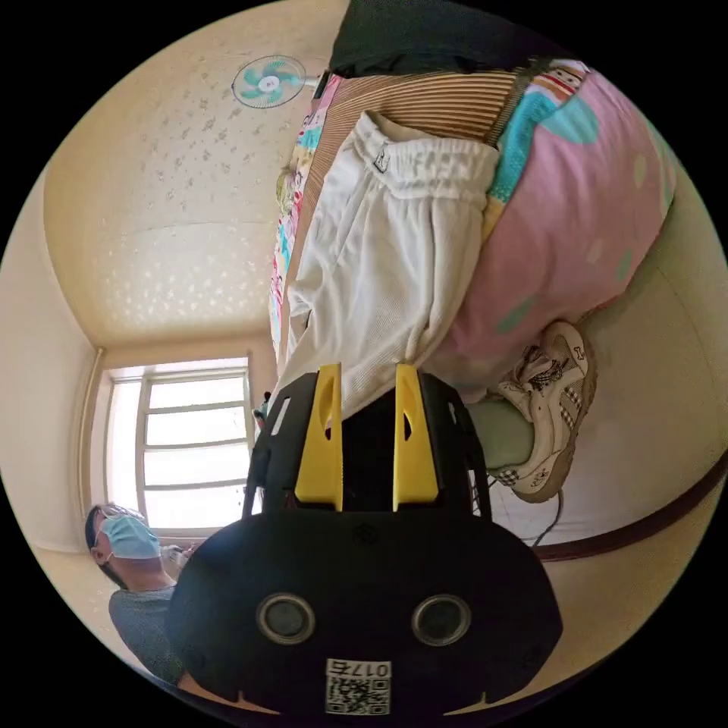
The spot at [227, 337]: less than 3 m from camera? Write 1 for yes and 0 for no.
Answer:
1
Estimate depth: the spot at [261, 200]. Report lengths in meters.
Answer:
1.21 m
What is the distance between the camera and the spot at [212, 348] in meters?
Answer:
2.16 m
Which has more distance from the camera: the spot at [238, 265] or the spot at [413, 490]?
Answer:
The spot at [238, 265]
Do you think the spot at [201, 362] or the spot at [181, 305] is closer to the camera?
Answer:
The spot at [181, 305]
